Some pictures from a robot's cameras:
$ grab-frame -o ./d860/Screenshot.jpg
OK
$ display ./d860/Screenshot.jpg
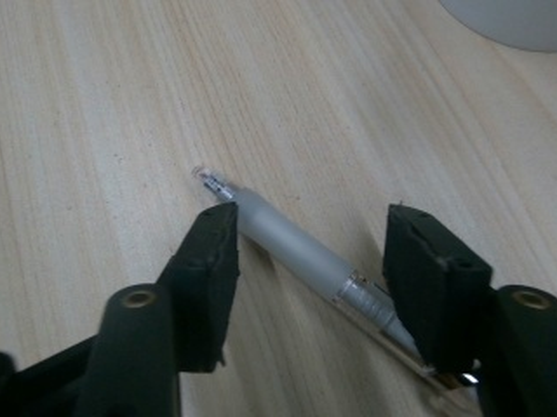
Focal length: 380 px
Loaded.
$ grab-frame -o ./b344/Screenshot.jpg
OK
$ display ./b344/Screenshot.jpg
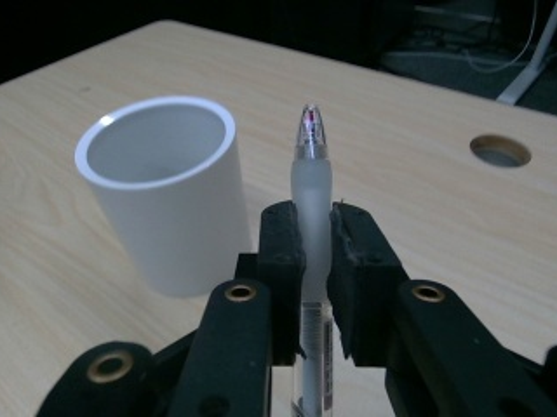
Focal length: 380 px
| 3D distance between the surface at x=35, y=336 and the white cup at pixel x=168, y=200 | 13.3 cm |
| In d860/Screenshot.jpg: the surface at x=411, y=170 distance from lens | 12.1 cm |
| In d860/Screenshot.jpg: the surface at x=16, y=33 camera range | 13.6 cm |
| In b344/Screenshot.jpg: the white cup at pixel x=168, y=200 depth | 18.5 cm |
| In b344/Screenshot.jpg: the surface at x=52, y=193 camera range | 32.3 cm |
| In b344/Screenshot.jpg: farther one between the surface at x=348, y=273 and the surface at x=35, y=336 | The surface at x=35, y=336 |
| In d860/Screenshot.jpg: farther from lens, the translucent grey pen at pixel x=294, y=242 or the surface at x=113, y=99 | The surface at x=113, y=99 |
